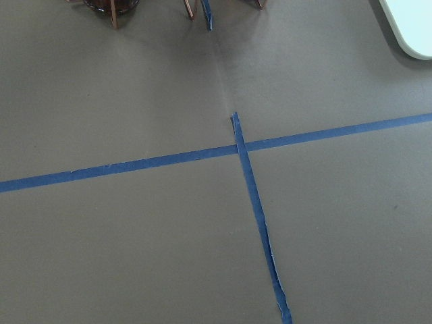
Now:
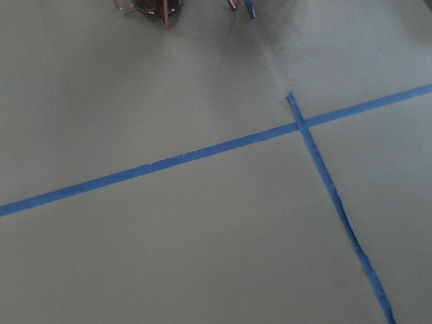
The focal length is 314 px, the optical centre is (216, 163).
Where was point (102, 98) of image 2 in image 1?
[32, 93]
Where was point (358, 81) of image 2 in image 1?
[307, 110]
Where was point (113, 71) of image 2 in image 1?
[49, 66]
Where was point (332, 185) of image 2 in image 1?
[262, 215]
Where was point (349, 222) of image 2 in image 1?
[273, 255]
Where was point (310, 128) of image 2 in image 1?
[249, 152]
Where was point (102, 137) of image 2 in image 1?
[24, 136]
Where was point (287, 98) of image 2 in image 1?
[231, 118]
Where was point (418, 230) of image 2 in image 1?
[342, 271]
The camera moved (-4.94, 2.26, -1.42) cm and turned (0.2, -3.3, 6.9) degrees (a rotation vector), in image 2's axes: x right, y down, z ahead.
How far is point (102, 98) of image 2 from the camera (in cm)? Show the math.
In image 1: (32, 93)
Lens distortion: small
Corrected for the turn = (32, 93) rotated by (-0.2, 3.3, -6.9) degrees = (49, 117)
Parallax in x = 49 - 102 = -53 px
Pixels from centre = 49 - 216 = -167 px
Depth = (focal length * move right - pixels from centre * move ahead) / parallax = (314 * (-4.94) - (-167) * (-1.42)) / (-53) = (-1551.16 - 237.14) / (-53) = -1788.3 / (-53) = 33.7 cm
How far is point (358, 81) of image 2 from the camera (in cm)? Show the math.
In image 1: (307, 110)
Lens distortion: small
Corrected for the turn = (307, 110) rotated by (-0.2, 3.3, -6.9) degrees = (320, 98)
Parallax in x = 320 - 358 = -38 px
Pixels from centre = 320 - 216 = 104 px
Depth = (focal length * move right - pixels from centre * move ahead) / parallax = (314 * (-4.94) - 104 * (-1.42)) / (-38) = (-1551.16 - (-147.68)) / (-38) = -1403.48 / (-38) = 36.9 cm
